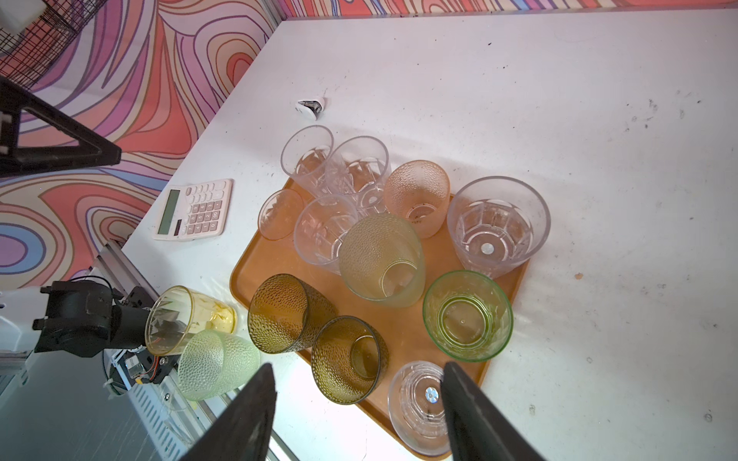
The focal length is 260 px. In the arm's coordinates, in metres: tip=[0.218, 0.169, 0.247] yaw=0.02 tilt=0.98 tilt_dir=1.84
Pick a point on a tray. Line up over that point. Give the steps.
Tray: at (267, 258)
Where the gripper would land: (415, 369)
Gap right in the picture ≈ -0.232 m
Gap up in the picture ≈ 0.155 m
Picture right, in the arm's axes = (cos(yaw), sin(yaw)) = (cos(0.02), sin(0.02)) = (1.000, 0.020)
Picture up, in the arm's axes = (-sin(yaw), cos(yaw)) = (-0.020, 1.000)
Move = gap right × picture right + gap up × picture up = -0.232 × (1.000, 0.020) + 0.155 × (-0.020, 1.000) = (-0.235, 0.150) m
Goal = tip + move = (0.218, 0.169) + (-0.235, 0.150) = (-0.017, 0.319) m
Length of the move = √((-0.235)² + 0.150²) = 0.279 m
Lined up before moving (within 0.02 m)? 0.279 ≥ 0.02, so no
